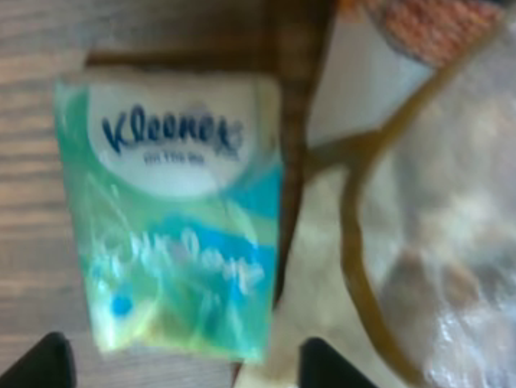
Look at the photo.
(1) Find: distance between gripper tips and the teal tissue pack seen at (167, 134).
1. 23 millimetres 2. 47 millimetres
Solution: 2
